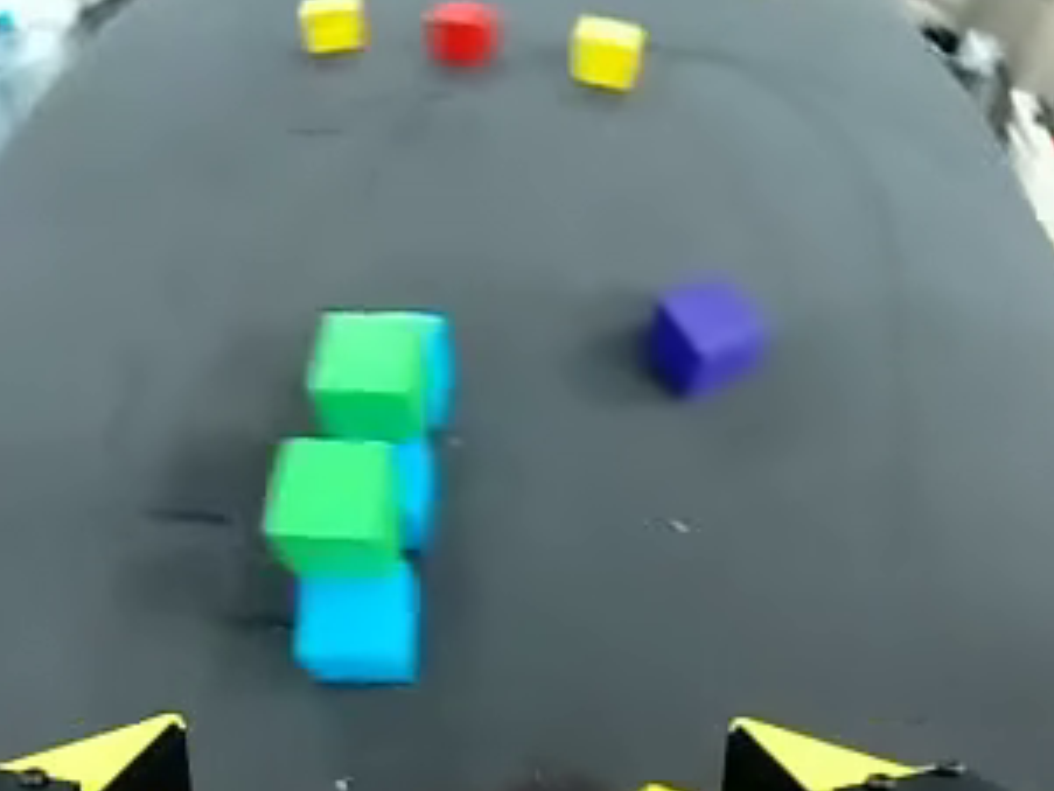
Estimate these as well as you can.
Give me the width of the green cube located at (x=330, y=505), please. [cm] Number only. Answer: 3.4
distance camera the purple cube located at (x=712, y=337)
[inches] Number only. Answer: 9.7
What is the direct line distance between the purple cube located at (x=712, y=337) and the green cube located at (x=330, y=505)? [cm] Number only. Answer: 14.6
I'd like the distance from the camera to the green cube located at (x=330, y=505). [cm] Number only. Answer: 19.0
